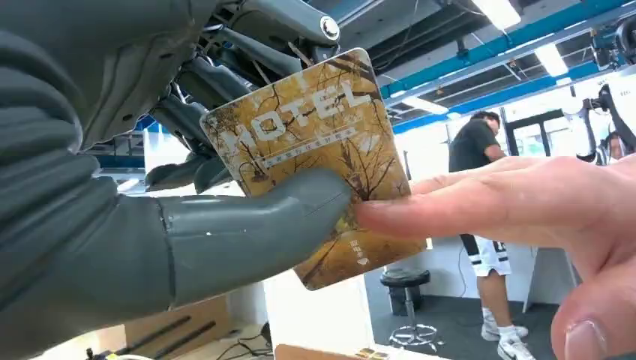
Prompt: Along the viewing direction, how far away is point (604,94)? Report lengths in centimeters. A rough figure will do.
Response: approximately 138 cm

